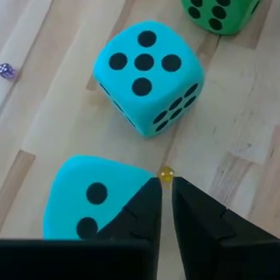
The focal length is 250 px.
Which way is the teal die near (88,204) from the hand, and how far along each of the hand's axes? Report lengths in m. Round it. Use signs: + is right and down and forward.
=> (-0.05, 0.06, 0.07)
